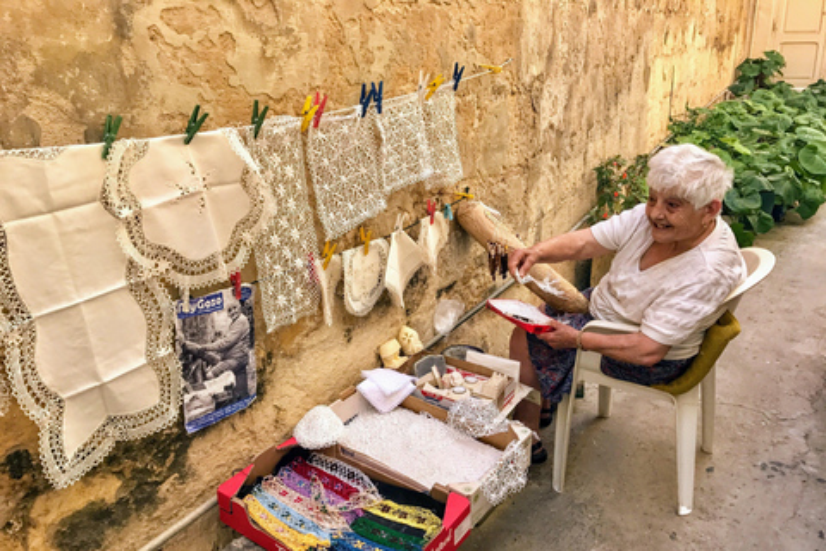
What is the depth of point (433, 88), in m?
2.811
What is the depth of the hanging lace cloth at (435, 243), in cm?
305.9
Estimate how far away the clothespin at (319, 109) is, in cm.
222.9
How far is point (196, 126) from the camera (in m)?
1.771
